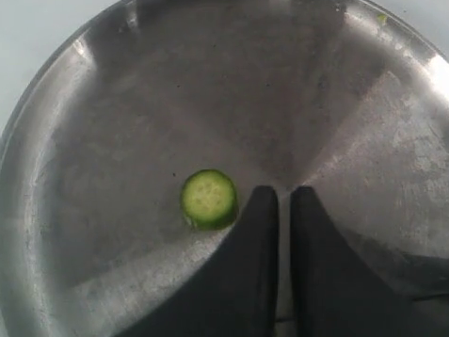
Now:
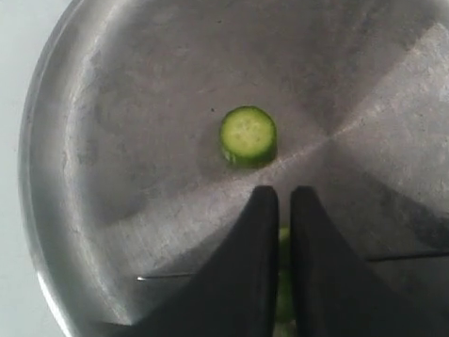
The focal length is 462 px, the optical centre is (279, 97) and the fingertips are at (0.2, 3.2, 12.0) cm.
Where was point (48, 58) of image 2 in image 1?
[8, 140]
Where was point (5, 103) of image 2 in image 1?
out of view
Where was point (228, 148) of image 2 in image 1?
[189, 213]
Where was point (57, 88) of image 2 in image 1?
[18, 168]
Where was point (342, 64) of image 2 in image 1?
[299, 118]
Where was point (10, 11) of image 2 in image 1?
out of view
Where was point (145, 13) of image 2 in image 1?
[104, 85]
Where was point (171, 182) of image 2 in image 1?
[135, 251]
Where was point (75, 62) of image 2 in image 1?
[36, 140]
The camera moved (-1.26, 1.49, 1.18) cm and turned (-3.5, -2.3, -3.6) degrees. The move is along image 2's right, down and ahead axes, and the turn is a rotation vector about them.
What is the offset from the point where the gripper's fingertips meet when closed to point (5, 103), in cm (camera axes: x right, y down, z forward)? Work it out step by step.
In image 1: out of view, so can't triangulate
Estimated depth ≈ 19.4 cm
Right of the camera = (x - centre x) * depth / focal length = (5 - 279) * 19.4 / 462 = -11.5 cm
Down from the camera = (y - centre y) * depth / focal length = (103 - 97) * 19.4 / 462 = 0.3 cm
From the fingertips = (right, down, depth) - fingertips = (-11.5, 0.3, 19.4) - (0.2, 3.2, 12.0) = (-11.7, -2.9, 7.4) cm
Between the fingers? no
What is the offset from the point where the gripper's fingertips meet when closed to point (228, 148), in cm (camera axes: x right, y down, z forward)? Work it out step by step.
In image 1: (189, 213)
Lens distortion: small
Corrected for the turn = (189, 213) rotated by (3.5, 2.3, 3.6) degrees = (203, 178)
Shift in y = 178 - 148 = 30 px
Pixels from centre = 178 - 97 = 81 px
Depth = (focal length * move down - pixels from centre * move ahead) / shift = (462 * 1.49 - 81 * 1.18) / 30 = (688.38 - 95.58) / 30 = 592.8 / 30 = 19.8 cm
Right of the camera = (x - centre x) * depth / focal length = (228 - 279) * 19.8 / 462 = -2.2 cm
Down from the camera = (y - centre y) * depth / focal length = (148 - 97) * 19.8 / 462 = 2.2 cm
From the fingertips = (right, down, depth) - fingertips = (-2.2, 2.2, 19.8) - (0.2, 3.2, 12.0) = (-2.4, -1.0, 7.8) cm
Between the fingers? no
